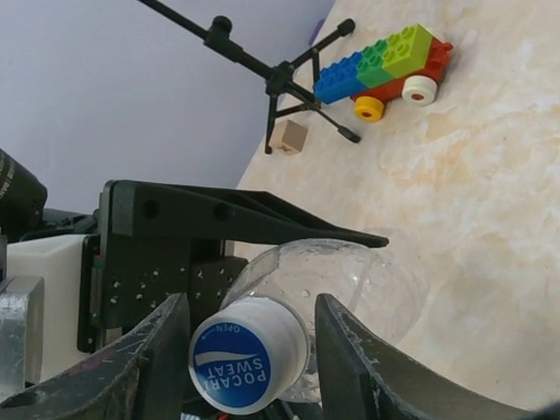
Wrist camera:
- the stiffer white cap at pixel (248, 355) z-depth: 0.131 m
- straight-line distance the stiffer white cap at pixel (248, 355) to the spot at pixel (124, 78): 0.602 m
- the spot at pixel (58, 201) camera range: 0.668 m
